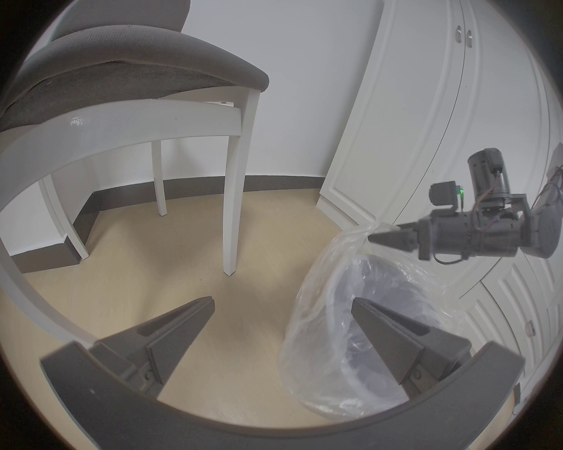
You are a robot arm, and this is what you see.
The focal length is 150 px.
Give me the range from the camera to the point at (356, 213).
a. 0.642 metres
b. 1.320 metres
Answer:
a
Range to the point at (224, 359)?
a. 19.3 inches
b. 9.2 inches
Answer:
b
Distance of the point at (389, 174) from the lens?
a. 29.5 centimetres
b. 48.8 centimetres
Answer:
b
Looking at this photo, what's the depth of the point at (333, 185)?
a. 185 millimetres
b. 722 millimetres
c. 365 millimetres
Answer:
b
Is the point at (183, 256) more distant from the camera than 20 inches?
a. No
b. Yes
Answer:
a
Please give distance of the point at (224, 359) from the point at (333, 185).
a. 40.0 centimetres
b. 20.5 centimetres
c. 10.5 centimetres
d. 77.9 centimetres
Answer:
d
